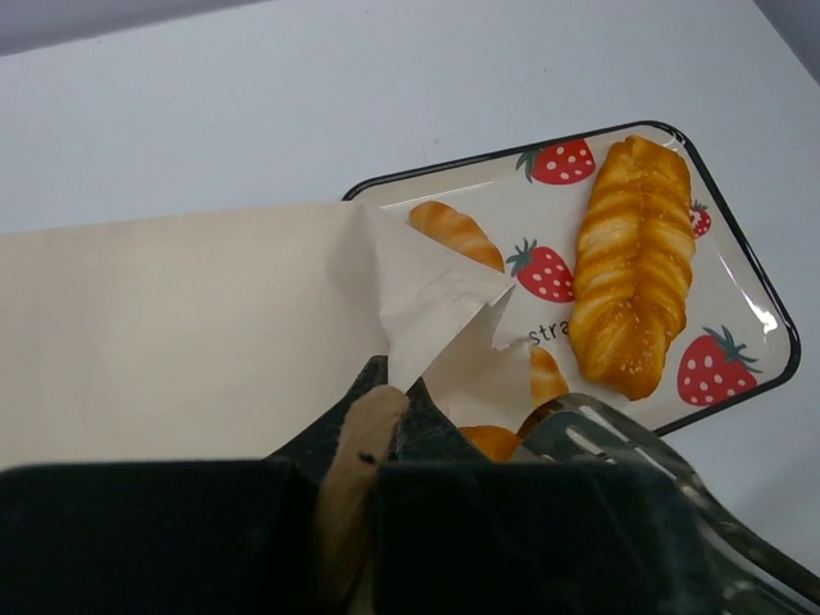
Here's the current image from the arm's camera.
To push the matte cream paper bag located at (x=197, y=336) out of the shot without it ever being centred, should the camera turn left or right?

Right

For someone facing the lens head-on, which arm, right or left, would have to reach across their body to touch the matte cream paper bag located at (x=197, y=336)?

Left

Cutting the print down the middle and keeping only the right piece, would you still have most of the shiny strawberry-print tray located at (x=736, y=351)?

Yes

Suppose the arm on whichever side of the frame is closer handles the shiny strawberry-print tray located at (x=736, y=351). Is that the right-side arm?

Yes

